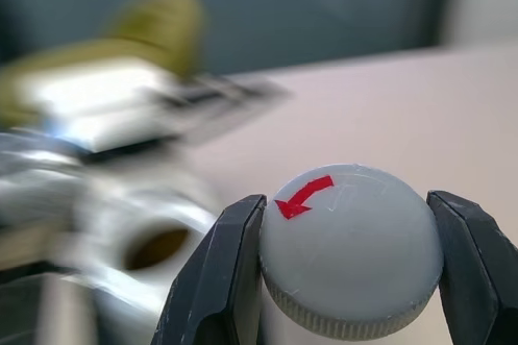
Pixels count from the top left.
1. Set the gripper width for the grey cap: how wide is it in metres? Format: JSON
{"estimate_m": 0.049}
